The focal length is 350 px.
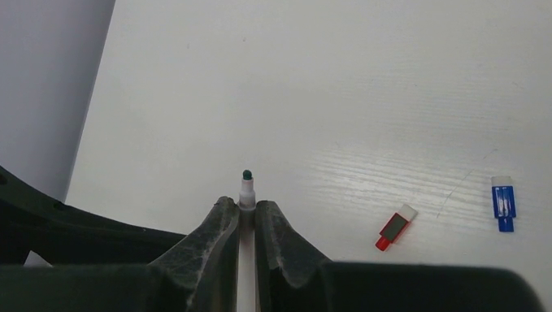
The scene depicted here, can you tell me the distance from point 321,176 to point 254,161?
80 mm

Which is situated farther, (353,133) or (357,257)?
(353,133)

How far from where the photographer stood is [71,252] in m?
0.183

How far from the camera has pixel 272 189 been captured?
364mm

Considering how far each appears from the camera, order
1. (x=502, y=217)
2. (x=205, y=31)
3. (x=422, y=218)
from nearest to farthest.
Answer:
(x=502, y=217) → (x=422, y=218) → (x=205, y=31)

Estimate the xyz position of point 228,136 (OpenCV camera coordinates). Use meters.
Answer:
(-0.056, -0.022, 0.403)

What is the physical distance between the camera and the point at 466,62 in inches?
11.82

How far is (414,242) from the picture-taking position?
0.958 ft

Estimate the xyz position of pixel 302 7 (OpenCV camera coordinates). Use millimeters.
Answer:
(28, -162, 388)

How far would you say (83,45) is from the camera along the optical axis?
23.53 inches

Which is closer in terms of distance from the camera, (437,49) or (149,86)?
(437,49)

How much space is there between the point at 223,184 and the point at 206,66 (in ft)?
0.510

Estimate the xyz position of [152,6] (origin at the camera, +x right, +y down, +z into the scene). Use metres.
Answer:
(-0.185, -0.223, 0.517)

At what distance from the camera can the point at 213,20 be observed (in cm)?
45.0

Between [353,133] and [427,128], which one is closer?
[427,128]

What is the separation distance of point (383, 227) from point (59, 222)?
0.243m

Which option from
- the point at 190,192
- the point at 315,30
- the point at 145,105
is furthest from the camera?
the point at 145,105

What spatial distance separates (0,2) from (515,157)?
0.656 meters

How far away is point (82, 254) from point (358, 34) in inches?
11.96

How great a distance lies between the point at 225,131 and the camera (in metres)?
0.407

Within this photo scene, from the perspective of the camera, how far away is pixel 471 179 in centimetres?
28.2

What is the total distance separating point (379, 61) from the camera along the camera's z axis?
335 mm

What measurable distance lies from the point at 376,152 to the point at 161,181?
269 mm
